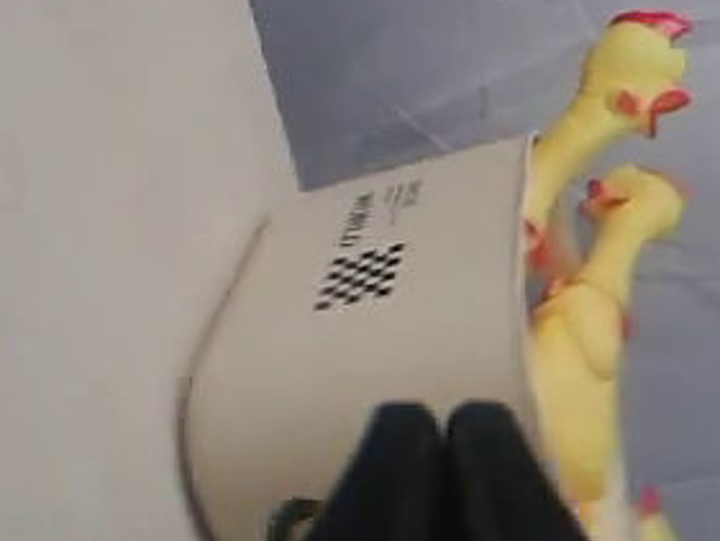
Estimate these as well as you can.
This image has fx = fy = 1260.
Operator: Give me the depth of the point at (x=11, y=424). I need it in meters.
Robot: 0.402 m
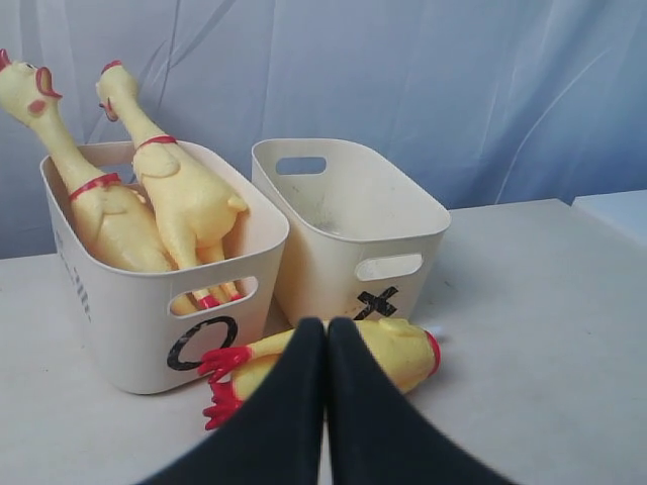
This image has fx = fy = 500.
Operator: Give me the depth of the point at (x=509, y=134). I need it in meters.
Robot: 1.026 m
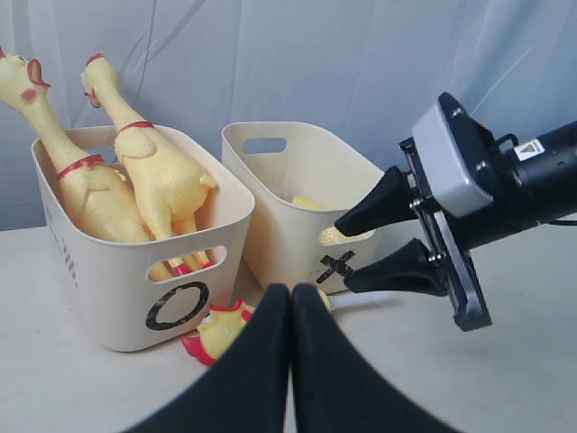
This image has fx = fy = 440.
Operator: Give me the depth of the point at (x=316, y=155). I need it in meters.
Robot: 0.691 m
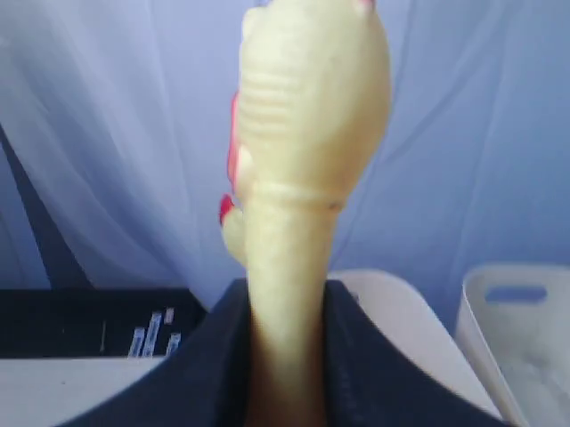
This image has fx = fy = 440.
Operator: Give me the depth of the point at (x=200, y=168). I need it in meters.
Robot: 0.607 m
